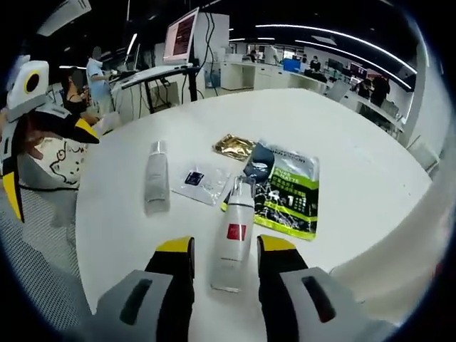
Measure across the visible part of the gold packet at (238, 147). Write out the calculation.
True span ≈ 6.4 cm
Endpoints: (218, 141), (251, 152)
Span in the image = √((251 − 218)² + (152 − 141)²) = 35 px
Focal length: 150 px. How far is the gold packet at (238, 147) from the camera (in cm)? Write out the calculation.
Distance from the camera = focal length × true span ÷ span in the image = 150 × 6.4 ÷ 35 = 27.4 cm
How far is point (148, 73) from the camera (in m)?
0.44
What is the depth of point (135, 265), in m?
0.12
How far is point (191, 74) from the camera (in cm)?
59.4
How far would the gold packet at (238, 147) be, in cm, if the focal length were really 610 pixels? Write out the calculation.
Distance from the camera = focal length × true span ÷ span in the image = 610 × 6.4 ÷ 35 = 111.5 cm
